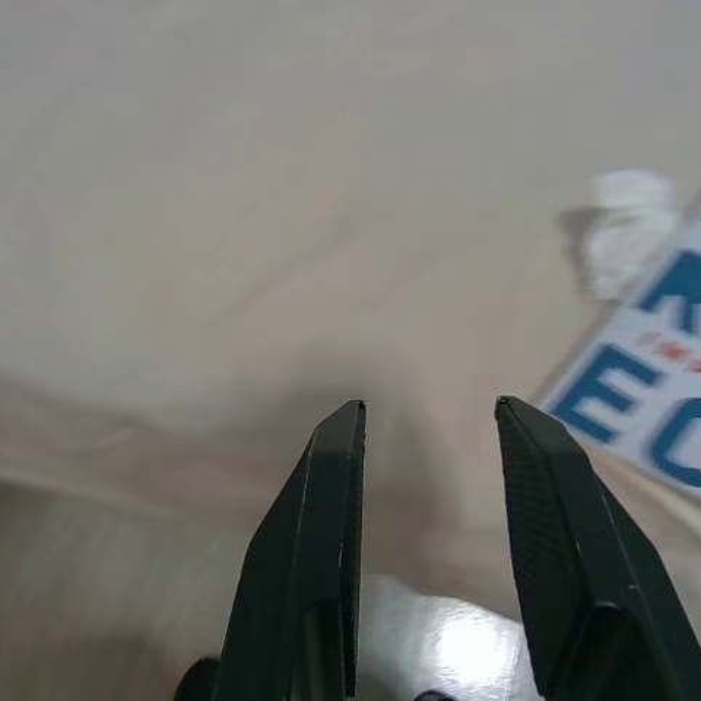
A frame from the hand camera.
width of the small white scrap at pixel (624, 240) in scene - 3.7 cm
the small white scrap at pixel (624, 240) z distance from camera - 25.7 cm
